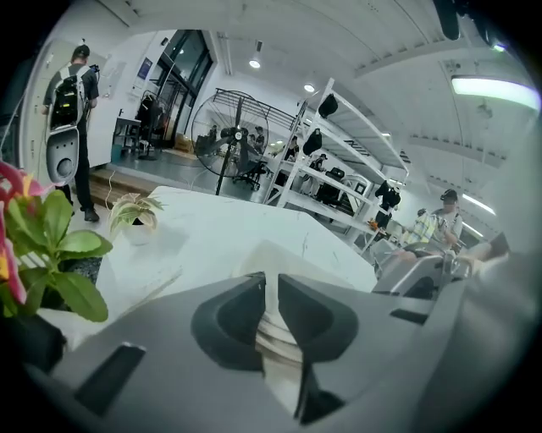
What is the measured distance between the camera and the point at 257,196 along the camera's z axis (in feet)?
7.571

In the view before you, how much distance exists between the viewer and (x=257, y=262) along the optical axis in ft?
0.775

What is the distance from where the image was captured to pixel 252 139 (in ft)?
3.760

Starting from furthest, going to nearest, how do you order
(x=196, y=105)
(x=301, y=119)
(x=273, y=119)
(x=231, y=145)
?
(x=273, y=119)
(x=196, y=105)
(x=301, y=119)
(x=231, y=145)

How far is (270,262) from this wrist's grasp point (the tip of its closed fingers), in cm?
14.6

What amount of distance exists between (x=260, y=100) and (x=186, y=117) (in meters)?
3.645

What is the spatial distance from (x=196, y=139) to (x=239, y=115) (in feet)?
1.386

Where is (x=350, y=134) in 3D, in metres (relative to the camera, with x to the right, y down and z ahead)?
(1.268, -1.255, 1.641)

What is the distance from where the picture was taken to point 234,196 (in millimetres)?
1873

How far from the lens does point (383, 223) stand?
5.857 ft

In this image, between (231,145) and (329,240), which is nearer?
(329,240)

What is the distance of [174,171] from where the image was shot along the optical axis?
1.908 m

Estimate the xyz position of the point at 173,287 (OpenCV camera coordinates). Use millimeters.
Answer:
(-126, 97, 129)

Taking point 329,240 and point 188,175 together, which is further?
point 188,175

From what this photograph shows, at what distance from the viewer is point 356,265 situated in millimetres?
355

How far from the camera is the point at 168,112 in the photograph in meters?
2.850

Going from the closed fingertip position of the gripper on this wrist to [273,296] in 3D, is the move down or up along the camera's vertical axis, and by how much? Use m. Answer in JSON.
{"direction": "down", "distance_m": 0.075}

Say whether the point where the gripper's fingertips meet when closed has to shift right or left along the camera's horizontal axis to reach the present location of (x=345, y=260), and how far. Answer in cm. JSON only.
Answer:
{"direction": "right", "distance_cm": 23.0}

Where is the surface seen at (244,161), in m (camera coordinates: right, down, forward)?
(-0.258, -0.532, 1.219)

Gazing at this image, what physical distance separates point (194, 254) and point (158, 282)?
0.241 feet

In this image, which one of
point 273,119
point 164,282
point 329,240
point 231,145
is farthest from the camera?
point 273,119

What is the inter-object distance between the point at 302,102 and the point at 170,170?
7.791 feet

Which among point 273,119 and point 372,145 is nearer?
point 372,145

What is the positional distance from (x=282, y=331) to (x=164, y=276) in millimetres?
175

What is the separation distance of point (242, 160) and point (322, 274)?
122.5cm

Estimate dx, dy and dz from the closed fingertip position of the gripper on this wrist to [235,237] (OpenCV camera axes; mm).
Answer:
(-88, 0, 172)

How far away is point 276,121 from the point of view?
5.900 m
